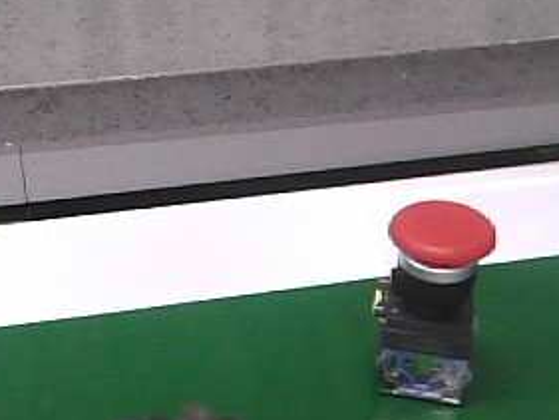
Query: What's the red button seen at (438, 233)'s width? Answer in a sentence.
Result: The estimated width of the red button seen at (438, 233) is 3.8 centimetres.
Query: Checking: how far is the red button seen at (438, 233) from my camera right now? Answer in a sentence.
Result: In this image, the depth of the red button seen at (438, 233) is roughly 36.9 centimetres.
